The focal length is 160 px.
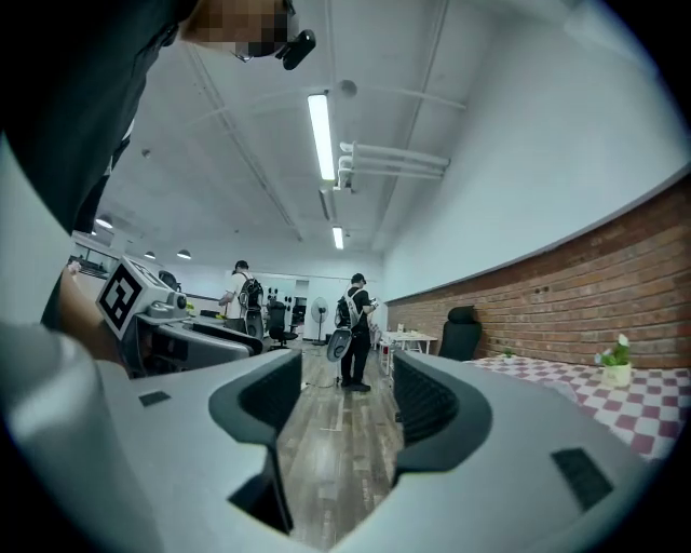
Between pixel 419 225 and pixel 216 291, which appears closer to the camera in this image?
pixel 419 225

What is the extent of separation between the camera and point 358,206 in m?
3.324

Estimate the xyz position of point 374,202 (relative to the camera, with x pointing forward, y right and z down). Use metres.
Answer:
(3.152, 0.551, -1.424)

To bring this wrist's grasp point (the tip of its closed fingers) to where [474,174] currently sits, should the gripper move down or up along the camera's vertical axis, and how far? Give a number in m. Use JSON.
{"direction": "up", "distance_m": 0.974}

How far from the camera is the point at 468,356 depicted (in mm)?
1107

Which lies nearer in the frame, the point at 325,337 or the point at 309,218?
the point at 309,218

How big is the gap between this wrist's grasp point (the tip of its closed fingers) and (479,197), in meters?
1.732

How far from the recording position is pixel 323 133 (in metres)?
1.505

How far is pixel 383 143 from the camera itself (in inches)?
73.97

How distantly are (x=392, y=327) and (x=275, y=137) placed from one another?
4.761 m

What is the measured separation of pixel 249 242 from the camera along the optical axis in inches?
190.58

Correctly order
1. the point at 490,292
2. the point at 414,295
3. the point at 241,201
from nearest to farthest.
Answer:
the point at 490,292 < the point at 414,295 < the point at 241,201

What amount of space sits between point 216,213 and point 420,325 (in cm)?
552.8

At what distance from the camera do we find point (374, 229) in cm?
419.6

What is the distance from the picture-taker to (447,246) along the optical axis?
5.637ft

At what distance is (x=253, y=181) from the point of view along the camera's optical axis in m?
2.705

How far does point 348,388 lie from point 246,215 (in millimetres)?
4484

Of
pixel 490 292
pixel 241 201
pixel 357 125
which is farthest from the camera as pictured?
pixel 241 201

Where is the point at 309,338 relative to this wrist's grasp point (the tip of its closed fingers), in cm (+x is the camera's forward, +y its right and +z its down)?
(461.6, -115.2, 198.7)

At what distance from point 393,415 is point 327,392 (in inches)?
34.55

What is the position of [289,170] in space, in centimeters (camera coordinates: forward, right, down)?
(253.6, -101.8, -181.8)

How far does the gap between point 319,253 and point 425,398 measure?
5.385m

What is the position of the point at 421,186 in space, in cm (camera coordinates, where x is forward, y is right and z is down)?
(243.0, 125.9, -145.3)

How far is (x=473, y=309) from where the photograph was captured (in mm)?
1359

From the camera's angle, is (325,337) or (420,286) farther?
(325,337)

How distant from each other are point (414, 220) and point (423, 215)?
424mm

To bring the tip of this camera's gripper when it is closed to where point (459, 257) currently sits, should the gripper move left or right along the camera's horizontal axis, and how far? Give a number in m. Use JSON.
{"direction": "right", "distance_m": 1.163}
